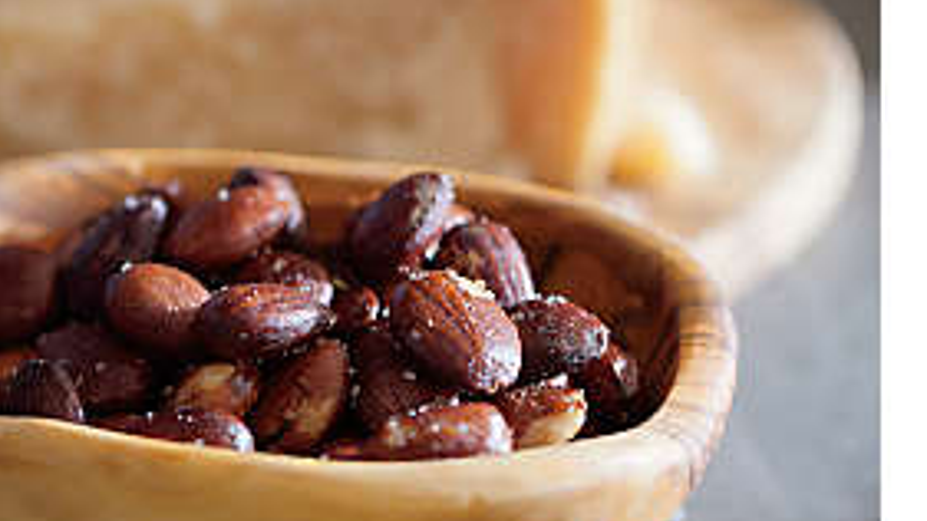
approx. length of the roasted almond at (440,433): 2 centimetres
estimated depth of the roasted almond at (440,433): 52 centimetres
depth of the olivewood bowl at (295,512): 51 centimetres
